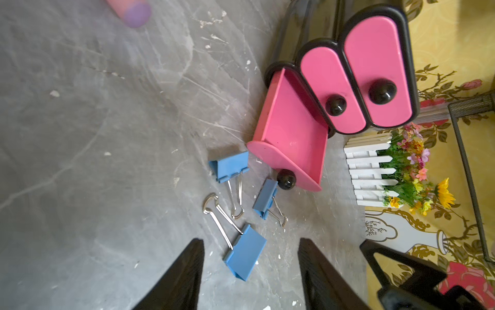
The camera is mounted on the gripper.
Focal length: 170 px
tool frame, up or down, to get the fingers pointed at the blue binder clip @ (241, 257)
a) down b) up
a) down
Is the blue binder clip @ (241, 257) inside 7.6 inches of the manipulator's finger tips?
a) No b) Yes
b) Yes
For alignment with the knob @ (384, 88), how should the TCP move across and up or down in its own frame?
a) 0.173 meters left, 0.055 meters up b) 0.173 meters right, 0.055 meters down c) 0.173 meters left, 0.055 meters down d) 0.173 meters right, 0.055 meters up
d) 0.173 meters right, 0.055 meters up
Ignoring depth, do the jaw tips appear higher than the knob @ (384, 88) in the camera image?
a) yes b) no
b) no
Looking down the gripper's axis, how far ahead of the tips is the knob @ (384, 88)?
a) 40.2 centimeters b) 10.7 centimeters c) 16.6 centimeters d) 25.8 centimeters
c) 16.6 centimeters
